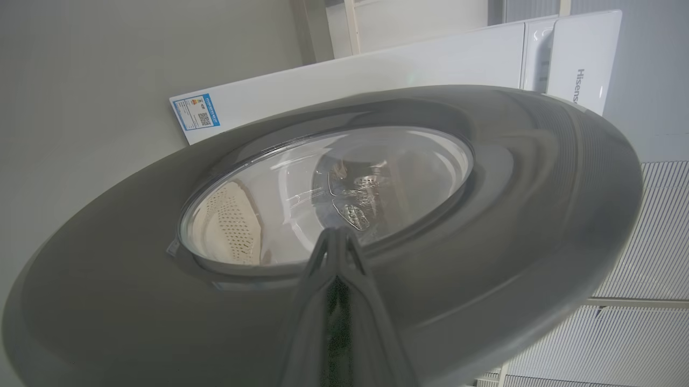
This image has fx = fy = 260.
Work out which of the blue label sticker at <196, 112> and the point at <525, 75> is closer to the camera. the point at <525, 75>
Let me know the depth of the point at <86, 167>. approximately 41.9 cm
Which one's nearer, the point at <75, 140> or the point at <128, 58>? the point at <75, 140>
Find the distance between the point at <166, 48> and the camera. approximately 54.6 cm
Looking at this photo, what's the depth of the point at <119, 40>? approximately 46.3 cm
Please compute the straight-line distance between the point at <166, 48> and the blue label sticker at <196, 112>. approximately 15.0 cm
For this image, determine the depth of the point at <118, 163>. approximately 46.3 cm
